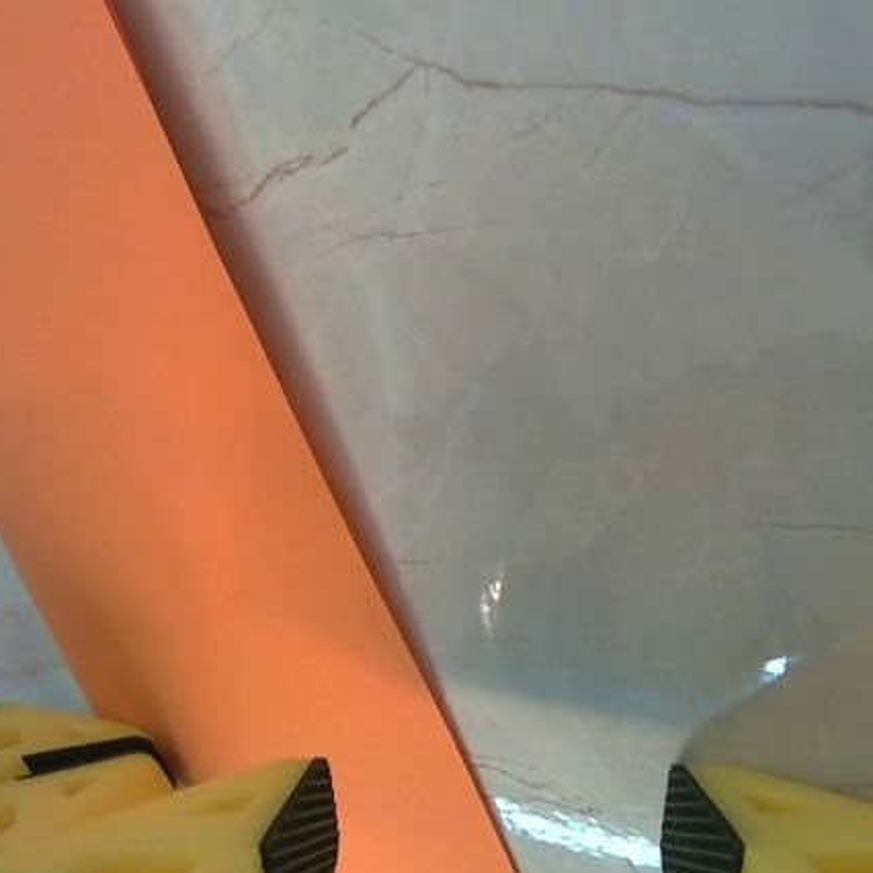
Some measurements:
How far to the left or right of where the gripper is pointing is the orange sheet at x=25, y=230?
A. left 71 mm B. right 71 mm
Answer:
A
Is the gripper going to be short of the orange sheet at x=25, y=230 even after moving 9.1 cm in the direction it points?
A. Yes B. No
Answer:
B
